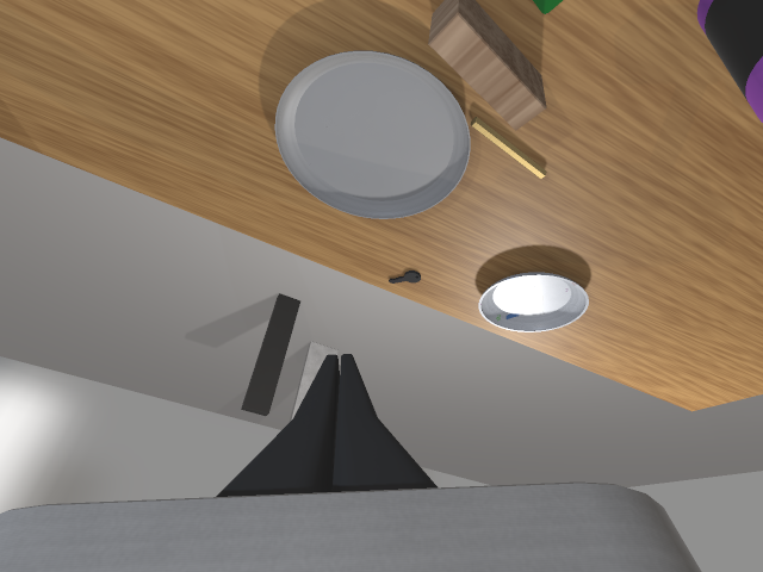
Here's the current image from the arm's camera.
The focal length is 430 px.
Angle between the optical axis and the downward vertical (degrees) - 55 deg
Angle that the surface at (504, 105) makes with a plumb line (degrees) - 90 deg
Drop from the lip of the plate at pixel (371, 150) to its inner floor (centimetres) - 1 centimetre
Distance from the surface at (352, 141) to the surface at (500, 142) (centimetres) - 12 centimetres
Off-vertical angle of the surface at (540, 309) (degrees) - 89 deg
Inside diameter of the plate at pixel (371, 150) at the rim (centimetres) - 15 centimetres
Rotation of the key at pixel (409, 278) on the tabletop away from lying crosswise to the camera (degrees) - 18 deg
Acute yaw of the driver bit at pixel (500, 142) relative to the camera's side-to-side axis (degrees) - 34 deg
